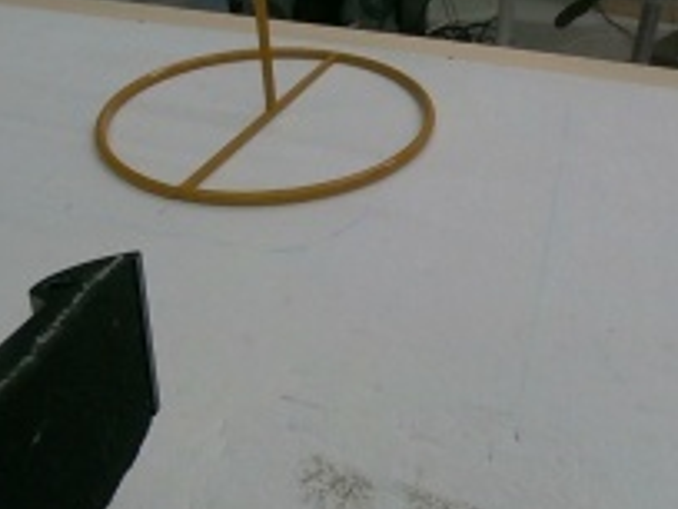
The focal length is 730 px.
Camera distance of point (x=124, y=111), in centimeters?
About 35.7 cm.
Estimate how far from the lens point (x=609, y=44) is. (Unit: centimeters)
About 215.4 cm.
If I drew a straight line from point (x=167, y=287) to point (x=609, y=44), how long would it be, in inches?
About 86.6 in.
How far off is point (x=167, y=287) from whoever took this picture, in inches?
About 9.7 in.
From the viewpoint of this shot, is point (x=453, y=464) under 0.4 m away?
Yes.
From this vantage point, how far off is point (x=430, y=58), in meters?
About 0.408 m.
